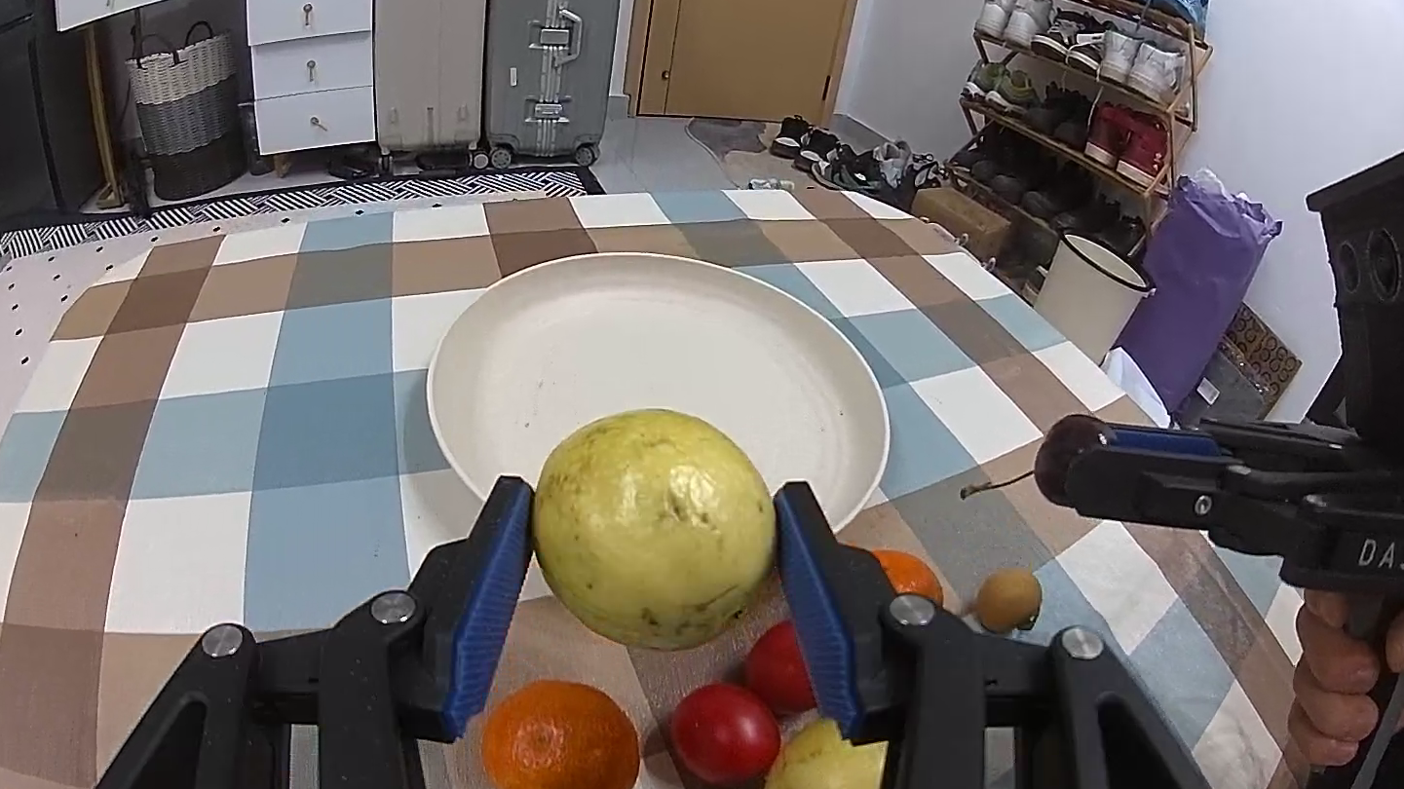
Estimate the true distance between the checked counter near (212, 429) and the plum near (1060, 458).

Approximately 32.5 cm

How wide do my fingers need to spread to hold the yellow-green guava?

Approximately 4.5 cm

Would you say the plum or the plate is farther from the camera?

The plate

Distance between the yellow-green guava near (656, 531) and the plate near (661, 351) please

Approximately 20.4 cm

